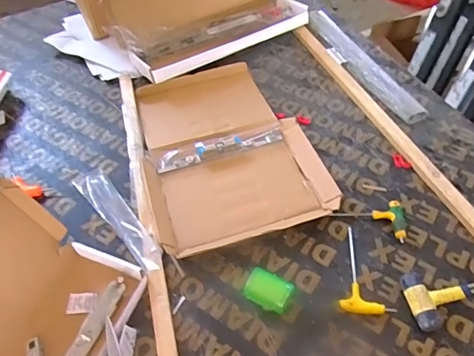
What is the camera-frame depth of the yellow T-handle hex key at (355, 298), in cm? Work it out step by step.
Edges: (349, 226), (396, 312)
Actual size across the line of sight ≈ 14.5 cm
Size in the image = √((396 - 349)² + (312 - 226)²) = 98 px
Focal length ≈ 440 px
Distance from the camera = focal length · actual size / size in the image = 440 · 14.5 / 98 = 65.1 cm
